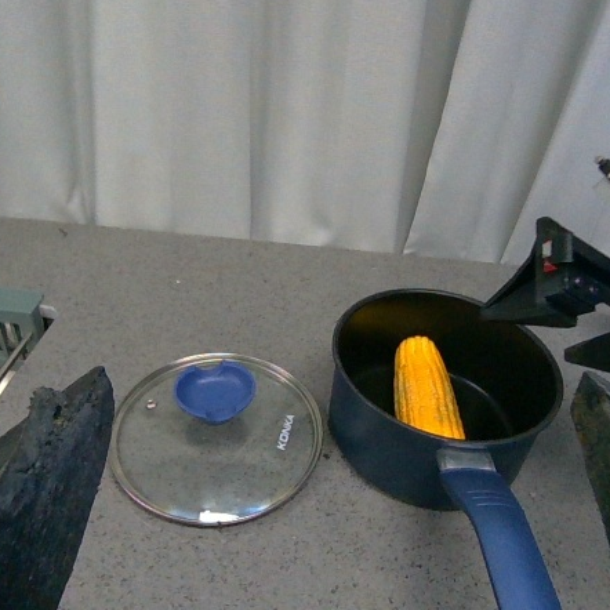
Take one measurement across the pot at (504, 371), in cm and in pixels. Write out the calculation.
Actual size ≈ 13.7 cm
Opposite edges: (339, 448), (527, 450)
Apparent size = √((527 − 339)² + (450 − 448)²) = 188 px
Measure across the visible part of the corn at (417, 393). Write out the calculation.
Actual size ≈ 4.5 cm
Opposite edges: (394, 400), (450, 384)
Apparent size = √((450 − 394)² + (400 − 384)²) = 58 px
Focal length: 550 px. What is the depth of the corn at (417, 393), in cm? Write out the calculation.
Distance from the camera = focal length × actual size / apparent size = 550 × 4.5 / 58 = 42.7 cm
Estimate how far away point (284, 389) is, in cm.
49.8
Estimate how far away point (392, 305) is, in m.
0.48
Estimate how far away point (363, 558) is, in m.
0.37
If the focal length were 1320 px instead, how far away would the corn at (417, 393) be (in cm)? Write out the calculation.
Distance from the camera = focal length × actual size / apparent size = 1320 × 4.5 / 58 = 102.4 cm
